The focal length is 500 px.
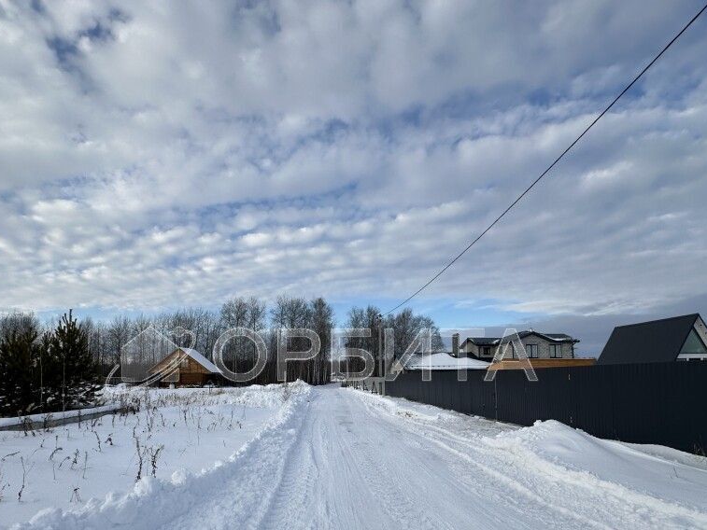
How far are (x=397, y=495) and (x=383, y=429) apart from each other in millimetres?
8853

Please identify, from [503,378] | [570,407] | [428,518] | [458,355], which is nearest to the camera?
[428,518]

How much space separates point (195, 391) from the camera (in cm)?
4015

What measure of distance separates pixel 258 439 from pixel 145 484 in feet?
19.1

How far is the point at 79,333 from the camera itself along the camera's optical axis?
2154 centimetres

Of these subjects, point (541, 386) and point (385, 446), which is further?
point (541, 386)

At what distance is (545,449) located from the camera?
1005cm

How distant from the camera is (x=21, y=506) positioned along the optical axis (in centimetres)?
549

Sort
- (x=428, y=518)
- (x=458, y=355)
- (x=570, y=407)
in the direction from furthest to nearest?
1. (x=458, y=355)
2. (x=570, y=407)
3. (x=428, y=518)

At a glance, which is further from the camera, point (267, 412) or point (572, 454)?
point (267, 412)

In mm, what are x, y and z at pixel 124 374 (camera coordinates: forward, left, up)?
(67564, 31729, -15169)

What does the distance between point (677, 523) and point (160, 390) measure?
149ft

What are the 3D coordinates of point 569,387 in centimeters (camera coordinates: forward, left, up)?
(1436, -595, -340)

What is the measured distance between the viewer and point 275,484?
737cm

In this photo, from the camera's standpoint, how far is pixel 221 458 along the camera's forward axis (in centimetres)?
907

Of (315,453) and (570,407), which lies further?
(570,407)

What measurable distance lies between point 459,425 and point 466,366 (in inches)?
1671

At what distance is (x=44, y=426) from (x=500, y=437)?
12.1 meters

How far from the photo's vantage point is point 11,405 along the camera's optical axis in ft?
57.7

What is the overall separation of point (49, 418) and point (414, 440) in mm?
10567

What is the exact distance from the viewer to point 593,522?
596 centimetres

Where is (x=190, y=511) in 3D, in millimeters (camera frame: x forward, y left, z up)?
(5647, 1880, -2831)

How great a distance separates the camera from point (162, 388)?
5300 cm
